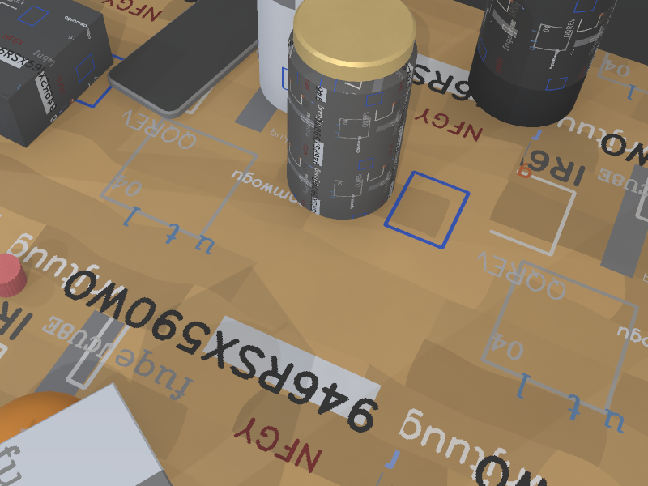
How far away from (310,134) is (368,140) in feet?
0.120

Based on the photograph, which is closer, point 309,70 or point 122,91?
point 309,70

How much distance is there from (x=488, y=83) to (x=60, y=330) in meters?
0.360

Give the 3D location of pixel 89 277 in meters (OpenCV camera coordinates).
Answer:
(-0.157, 0.023, 0.559)

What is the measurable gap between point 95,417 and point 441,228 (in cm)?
35.2

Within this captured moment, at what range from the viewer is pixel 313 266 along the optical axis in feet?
1.872

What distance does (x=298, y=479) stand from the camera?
19.16 inches

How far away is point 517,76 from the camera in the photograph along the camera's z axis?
2.016 ft

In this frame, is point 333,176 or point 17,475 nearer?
point 17,475

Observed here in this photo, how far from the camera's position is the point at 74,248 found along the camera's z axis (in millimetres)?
571

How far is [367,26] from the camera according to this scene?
489 mm

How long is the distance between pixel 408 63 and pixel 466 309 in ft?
0.553

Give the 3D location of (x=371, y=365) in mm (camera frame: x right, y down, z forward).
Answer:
(30, 78, 530)

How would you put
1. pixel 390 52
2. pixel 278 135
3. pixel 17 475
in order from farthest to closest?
pixel 278 135
pixel 390 52
pixel 17 475

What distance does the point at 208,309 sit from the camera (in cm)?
54.8

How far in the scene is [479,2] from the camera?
1008 millimetres

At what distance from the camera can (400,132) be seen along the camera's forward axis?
1.779ft
